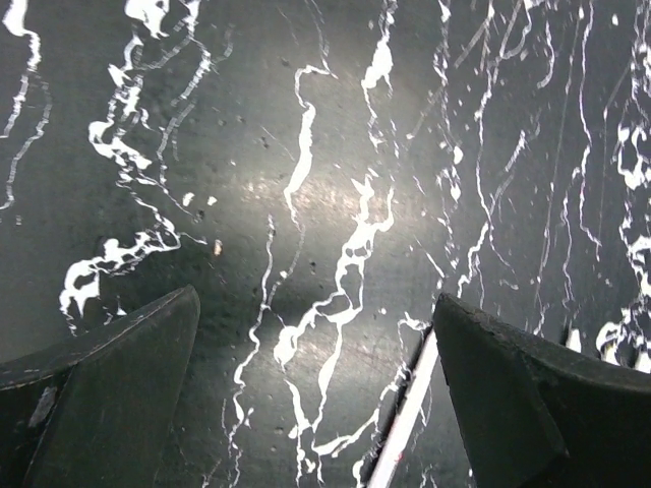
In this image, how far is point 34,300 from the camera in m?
0.19

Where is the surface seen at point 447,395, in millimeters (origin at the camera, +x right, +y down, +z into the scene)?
(77, 90, 239)

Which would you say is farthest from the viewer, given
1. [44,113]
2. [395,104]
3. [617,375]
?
[395,104]

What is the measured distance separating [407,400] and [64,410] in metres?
0.19

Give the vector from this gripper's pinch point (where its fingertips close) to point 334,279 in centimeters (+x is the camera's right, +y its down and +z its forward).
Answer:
(1.0, -0.1, 7.1)

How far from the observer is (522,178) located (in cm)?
24.5

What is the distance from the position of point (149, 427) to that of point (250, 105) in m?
0.16

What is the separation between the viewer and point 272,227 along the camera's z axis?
21.1cm

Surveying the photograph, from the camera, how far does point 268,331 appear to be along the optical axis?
0.698 ft

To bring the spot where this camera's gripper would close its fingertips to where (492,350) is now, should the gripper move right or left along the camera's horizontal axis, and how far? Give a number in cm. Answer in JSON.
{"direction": "right", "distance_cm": 4.5}

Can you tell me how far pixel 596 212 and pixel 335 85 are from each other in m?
0.19

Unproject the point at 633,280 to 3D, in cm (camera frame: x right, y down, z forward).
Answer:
(21.3, 2.3, 26.7)

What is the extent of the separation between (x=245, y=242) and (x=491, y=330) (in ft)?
0.45

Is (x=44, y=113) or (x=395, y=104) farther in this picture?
(x=395, y=104)

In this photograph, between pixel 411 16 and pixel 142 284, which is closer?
pixel 142 284

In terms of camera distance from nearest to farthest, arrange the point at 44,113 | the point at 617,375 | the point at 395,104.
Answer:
the point at 617,375
the point at 44,113
the point at 395,104

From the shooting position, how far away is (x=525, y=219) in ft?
0.81

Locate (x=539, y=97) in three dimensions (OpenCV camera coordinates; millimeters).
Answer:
(137, -93, 245)

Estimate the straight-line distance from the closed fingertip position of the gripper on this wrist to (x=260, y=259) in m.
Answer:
0.07

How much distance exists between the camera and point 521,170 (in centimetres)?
24.4

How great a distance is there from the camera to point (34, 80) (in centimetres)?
18.4

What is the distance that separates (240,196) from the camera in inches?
8.16

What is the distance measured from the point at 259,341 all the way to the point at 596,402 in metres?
0.17

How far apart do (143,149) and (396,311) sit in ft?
0.52

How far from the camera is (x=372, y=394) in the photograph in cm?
22.7

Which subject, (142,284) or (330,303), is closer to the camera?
(142,284)

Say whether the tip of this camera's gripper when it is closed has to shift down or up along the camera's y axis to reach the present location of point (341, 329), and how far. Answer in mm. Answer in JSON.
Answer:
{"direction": "down", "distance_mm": 27}
